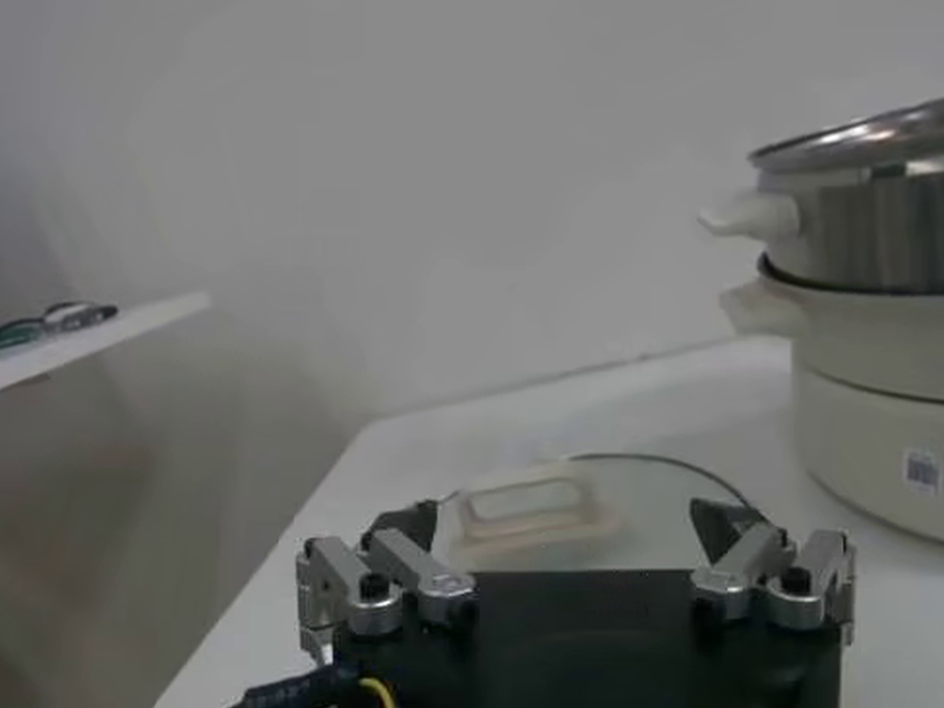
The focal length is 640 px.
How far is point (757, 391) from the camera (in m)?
0.591
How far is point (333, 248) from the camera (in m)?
0.747
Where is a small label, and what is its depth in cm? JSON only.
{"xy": [923, 472], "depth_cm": 32.7}
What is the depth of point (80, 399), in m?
0.830
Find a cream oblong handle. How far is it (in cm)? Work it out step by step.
Position in the image: (761, 215)
Endpoints: (699, 216), (799, 216)
Apparent size = 799 - 699 = 100 px
Actual size ≈ 6.1 cm
Depth = focal length * actual size / apparent size = 640 * 6.1 / 100 = 39.0 cm
